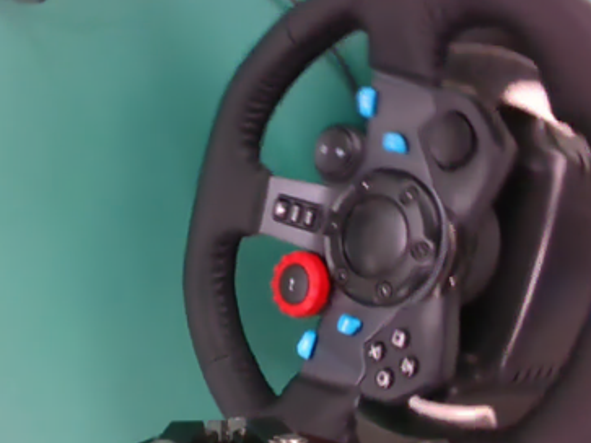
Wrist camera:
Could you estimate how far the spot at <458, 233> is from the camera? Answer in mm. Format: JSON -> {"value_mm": 343}
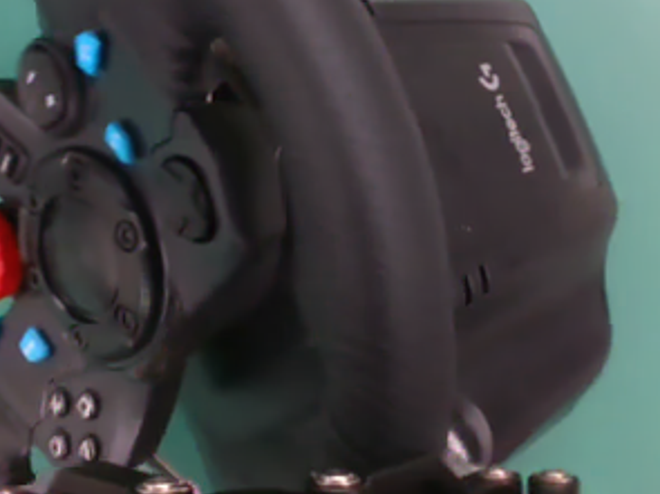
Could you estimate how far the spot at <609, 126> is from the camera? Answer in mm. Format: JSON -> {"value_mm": 495}
